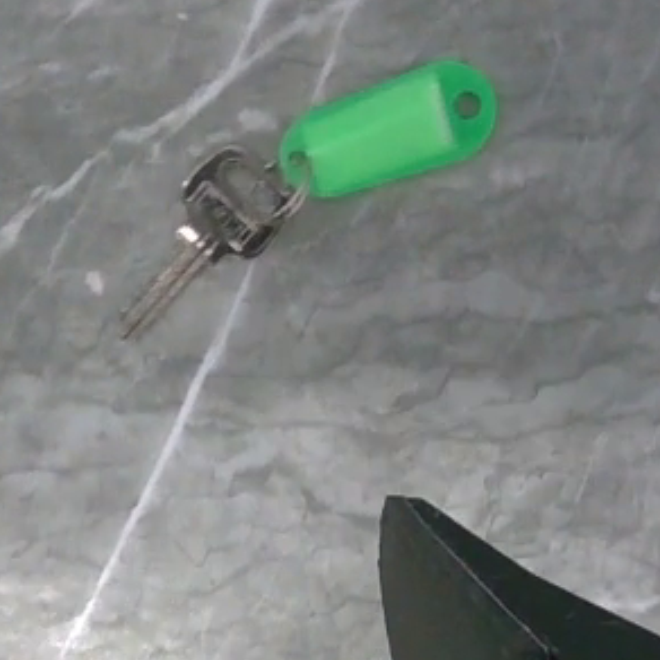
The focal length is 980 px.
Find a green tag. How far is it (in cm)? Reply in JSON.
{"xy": [398, 129], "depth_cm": 22.0}
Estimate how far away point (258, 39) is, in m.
0.227
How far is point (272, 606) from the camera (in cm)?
24.3
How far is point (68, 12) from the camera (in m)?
0.234
